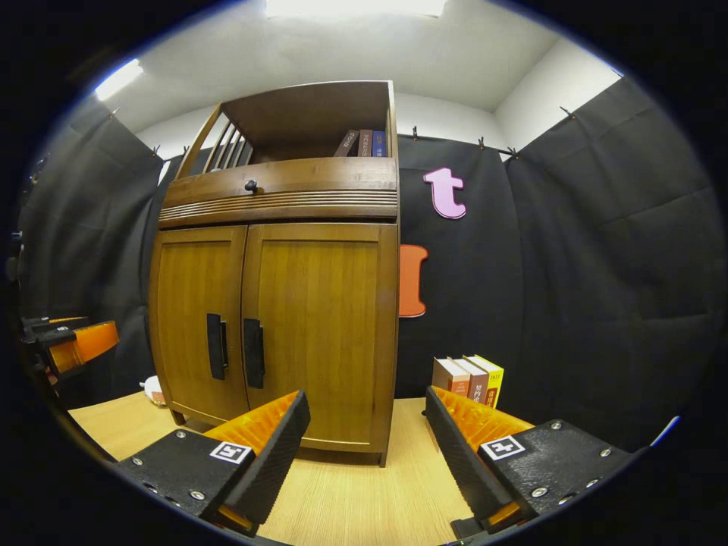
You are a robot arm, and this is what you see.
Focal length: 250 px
Report the depth value at point (x=459, y=374).

0.473m

So how far away from us is point (x=394, y=449) in this picture?

0.480m

Is point (x=354, y=294) or is point (x=291, y=452) the farther one from the camera?

point (x=354, y=294)

What distance separates point (x=440, y=113) from the camera?

1.334m

What's the camera's distance to point (x=501, y=440)?

0.063m

